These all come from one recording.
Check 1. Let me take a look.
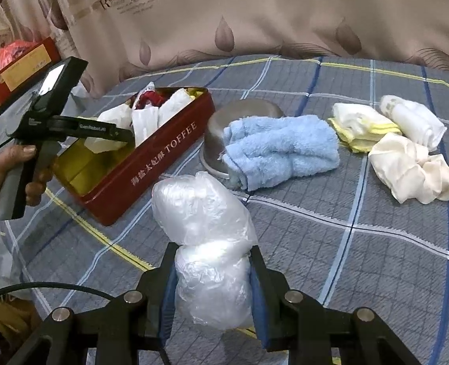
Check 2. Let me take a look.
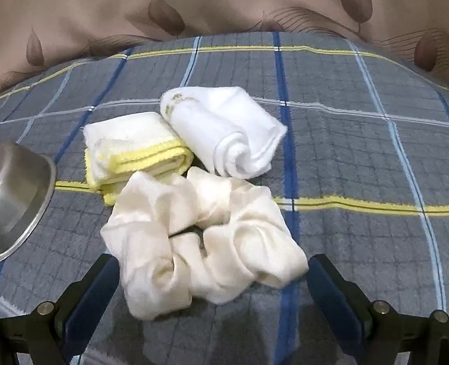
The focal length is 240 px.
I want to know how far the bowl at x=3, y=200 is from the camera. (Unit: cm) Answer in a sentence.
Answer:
From the look of it, the bowl at x=3, y=200 is 13 cm from the camera.
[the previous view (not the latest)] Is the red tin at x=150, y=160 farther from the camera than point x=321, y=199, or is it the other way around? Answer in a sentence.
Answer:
Measured from the camera, the farther of the red tin at x=150, y=160 and point x=321, y=199 is the red tin at x=150, y=160.
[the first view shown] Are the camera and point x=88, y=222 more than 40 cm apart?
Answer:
No.
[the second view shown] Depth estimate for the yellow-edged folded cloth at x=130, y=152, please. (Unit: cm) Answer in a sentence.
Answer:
The estimated depth of the yellow-edged folded cloth at x=130, y=152 from the camera is 14 cm.
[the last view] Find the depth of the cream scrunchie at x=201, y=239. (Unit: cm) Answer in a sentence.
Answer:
Measured from the camera, the cream scrunchie at x=201, y=239 is 11 cm away.
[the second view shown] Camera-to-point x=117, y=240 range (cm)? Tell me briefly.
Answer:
The distance from the camera to point x=117, y=240 is 10 cm.
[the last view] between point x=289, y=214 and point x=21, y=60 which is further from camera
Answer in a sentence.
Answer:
Between point x=289, y=214 and point x=21, y=60, the greater distance from the camera belongs to point x=21, y=60.
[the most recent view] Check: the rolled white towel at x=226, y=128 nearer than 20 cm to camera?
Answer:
Yes.
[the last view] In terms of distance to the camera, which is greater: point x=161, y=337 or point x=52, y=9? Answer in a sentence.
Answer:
Of point x=161, y=337 and point x=52, y=9, the more remote from the camera is point x=52, y=9.
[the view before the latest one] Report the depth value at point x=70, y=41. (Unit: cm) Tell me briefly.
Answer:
The depth of point x=70, y=41 is 61 cm.
